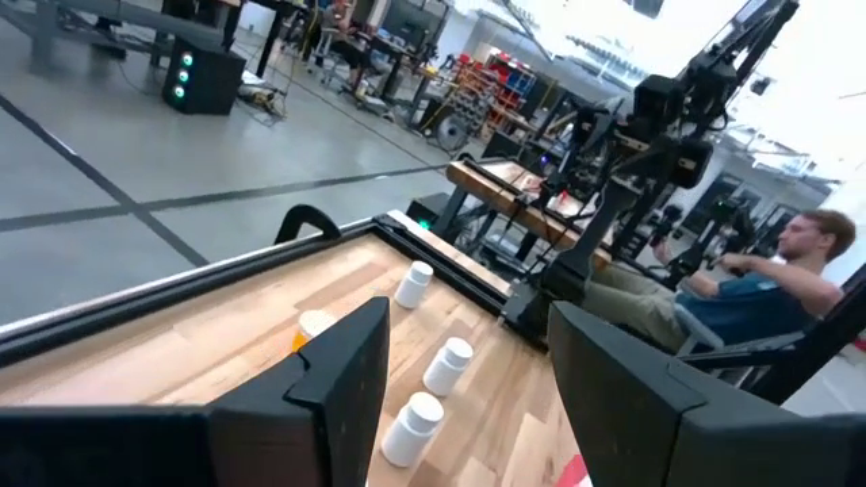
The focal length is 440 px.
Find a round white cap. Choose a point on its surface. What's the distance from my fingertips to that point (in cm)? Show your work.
Where the fingertips would meet: at (476, 324), depth ≈ 11.0 cm
Round white cap: at (425, 413), depth ≈ 42.7 cm
Forward = object depth − fingertip depth = 42.7 − 11.0 = 31.7 cm
Right of the fingertips ≈ -2.0 cm
Down from the fingertips ≈ 14.3 cm
Total distance = √(forward² + right² + down²) = √(31.7² + (-2.0)² + 14.3²) = 34.8 cm
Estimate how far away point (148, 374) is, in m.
0.401
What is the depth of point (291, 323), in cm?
55.2
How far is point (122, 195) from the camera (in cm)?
202.1
